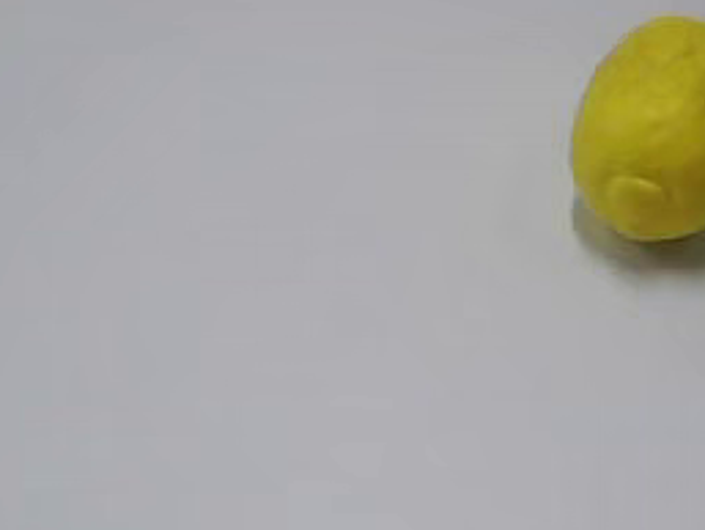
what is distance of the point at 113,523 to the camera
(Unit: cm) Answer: 38.5 centimeters
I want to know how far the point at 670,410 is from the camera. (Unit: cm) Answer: 39.7 centimeters
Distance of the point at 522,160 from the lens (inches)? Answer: 18.6 inches
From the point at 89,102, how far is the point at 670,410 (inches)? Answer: 9.3 inches
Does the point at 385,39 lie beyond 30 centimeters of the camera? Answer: yes
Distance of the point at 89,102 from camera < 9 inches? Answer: no
